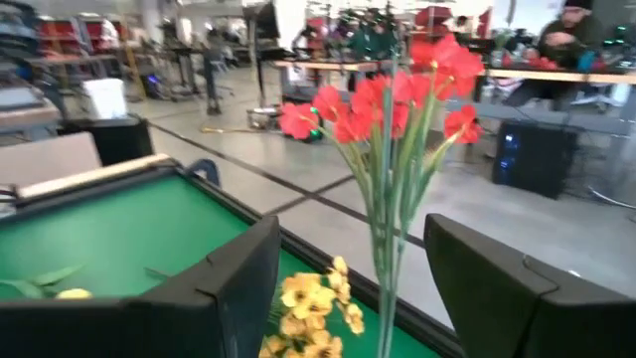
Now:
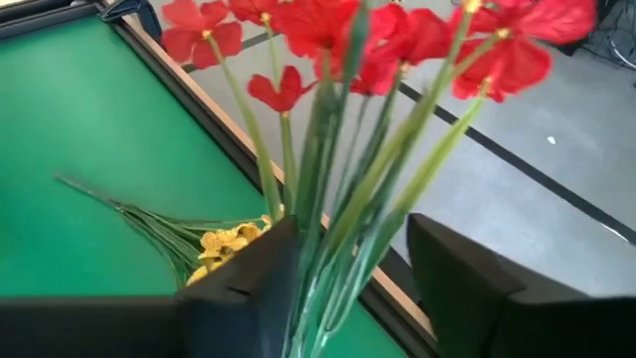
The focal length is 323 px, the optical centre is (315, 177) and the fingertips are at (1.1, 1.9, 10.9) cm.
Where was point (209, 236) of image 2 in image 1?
[288, 281]
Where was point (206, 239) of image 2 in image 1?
[286, 284]
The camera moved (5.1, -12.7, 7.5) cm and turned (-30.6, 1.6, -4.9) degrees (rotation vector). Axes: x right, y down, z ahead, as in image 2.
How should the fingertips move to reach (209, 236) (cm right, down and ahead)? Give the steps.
Match in image 1: (288, 281)
Lens distortion: small
Without the rotation = (288, 281) rotated by (30.6, -1.6, 4.9) degrees = (278, 101)
Parallax in y = 101 − 236 = -135 px
Pixels from centre = 101 − 177 = -76 px
Depth = (focal length × move down − pixels from centre × move ahead) ÷ parallax = (323 × (-12.7) − (-76) × 7.5) ÷ (-135) = (-4102.1 − (-570)) ÷ (-135) = -3532.1 ÷ (-135) = 26.2 cm
Right of the camera = (x − centre x) × depth ÷ focal length = (209 − 315) × 26.2 ÷ 323 = -8.6 cm
Down from the camera = (y − centre y) × depth ÷ focal length = (236 − 177) × 26.2 ÷ 323 = 4.8 cm
From the fingertips = (right, down, depth) − fingertips = (-8.6, 4.8, 26.2) − (1.1, 1.9, 10.9) = (-9.7, 2.9, 15.3) cm
Between the fingers? no
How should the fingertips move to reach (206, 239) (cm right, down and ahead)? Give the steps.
Match in image 1: (286, 284)
Lens distortion: small
Without the rotation = (286, 284) rotated by (30.6, -1.6, 4.9) degrees = (276, 104)
Parallax in y = 104 − 239 = -135 px
Pixels from centre = 104 − 177 = -73 px
Depth = (focal length × move down − pixels from centre × move ahead) ÷ parallax = (323 × (-12.7) − (-73) × 7.5) ÷ (-135) = (-4102.1 − (-547.5)) ÷ (-135) = -3554.6 ÷ (-135) = 26.3 cm
Right of the camera = (x − centre x) × depth ÷ focal length = (206 − 315) × 26.3 ÷ 323 = -8.9 cm
Down from the camera = (y − centre y) × depth ÷ focal length = (239 − 177) × 26.3 ÷ 323 = 5.0 cm
From the fingertips = (right, down, depth) − fingertips = (-8.9, 5.0, 26.3) − (1.1, 1.9, 10.9) = (-10.0, 3.1, 15.4) cm
Between the fingers? no
